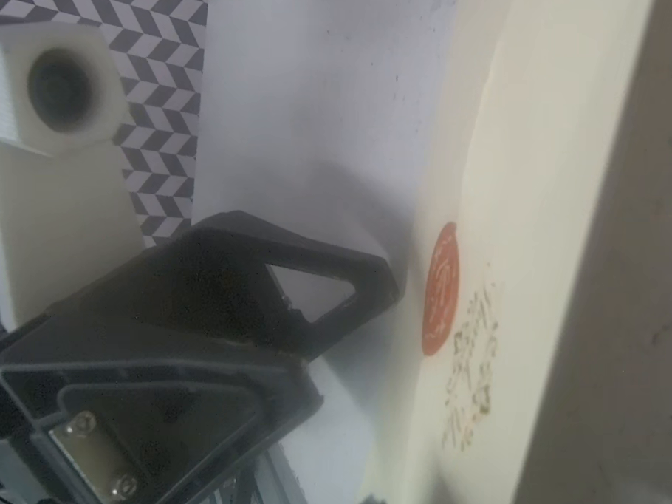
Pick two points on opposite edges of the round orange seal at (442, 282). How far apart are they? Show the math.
Actual size ≈ 2.9 cm
Edges: (437, 351), (447, 223)
Size in the image = √((447 − 437)² + (351 − 223)²) = 128 px
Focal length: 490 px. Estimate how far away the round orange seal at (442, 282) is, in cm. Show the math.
Distance = focal length × actual size ÷ size in the image = 490 × 2.9 ÷ 128 = 11.1 cm
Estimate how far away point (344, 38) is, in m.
0.20
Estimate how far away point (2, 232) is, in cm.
14.3
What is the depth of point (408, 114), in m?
0.16
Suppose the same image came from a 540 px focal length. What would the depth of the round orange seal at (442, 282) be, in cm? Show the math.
Distance = focal length × actual size ÷ size in the image = 540 × 2.9 ÷ 128 = 12.2 cm
